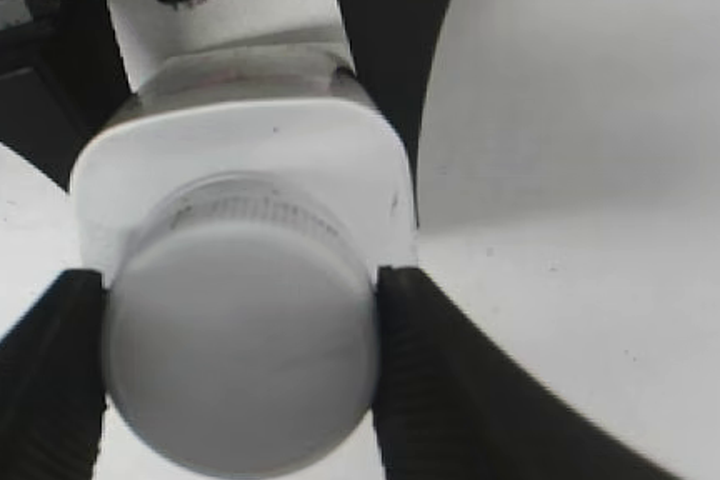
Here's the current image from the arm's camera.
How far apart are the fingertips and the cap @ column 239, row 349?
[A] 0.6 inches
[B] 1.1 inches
[A] 0.6 inches
